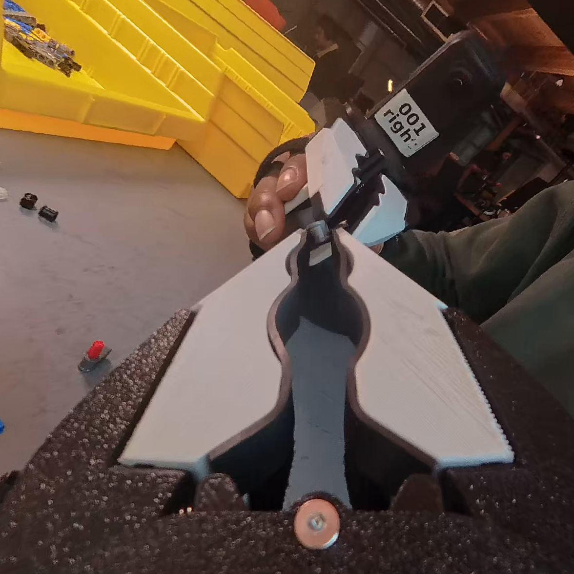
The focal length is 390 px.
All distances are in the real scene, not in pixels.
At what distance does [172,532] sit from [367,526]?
2.5 cm

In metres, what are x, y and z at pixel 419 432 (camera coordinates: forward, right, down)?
(0.067, 0.023, 0.025)

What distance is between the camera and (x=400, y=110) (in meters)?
0.258

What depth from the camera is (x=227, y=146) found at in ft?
1.441

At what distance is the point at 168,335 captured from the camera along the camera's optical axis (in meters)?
0.092

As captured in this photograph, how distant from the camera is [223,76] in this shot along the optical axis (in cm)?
40.8

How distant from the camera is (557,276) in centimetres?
28.4

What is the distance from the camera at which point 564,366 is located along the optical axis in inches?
9.48

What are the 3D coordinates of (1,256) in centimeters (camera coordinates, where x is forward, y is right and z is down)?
(21.8, -14.3, -1.6)

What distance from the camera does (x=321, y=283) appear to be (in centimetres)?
34.9

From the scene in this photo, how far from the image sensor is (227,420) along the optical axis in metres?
0.072

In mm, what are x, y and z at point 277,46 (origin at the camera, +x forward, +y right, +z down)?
(697, -11, -432)

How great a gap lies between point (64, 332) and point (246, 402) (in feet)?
0.535

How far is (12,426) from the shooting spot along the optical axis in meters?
0.163
